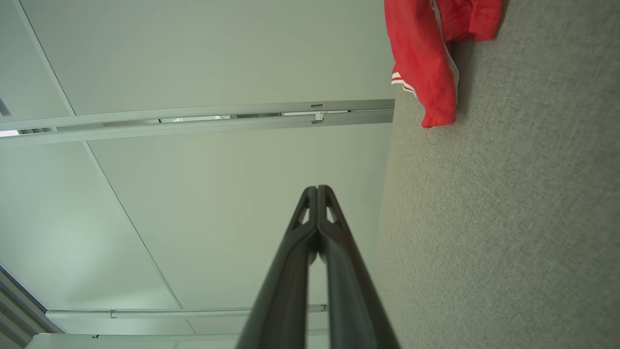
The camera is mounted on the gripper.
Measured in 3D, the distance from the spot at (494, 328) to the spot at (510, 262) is 59 millimetres.
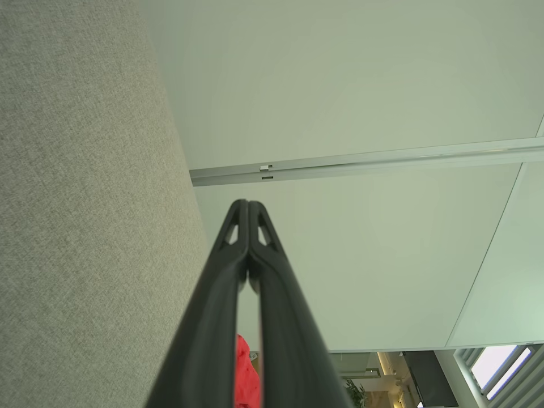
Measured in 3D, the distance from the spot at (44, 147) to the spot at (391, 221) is 872 millimetres.
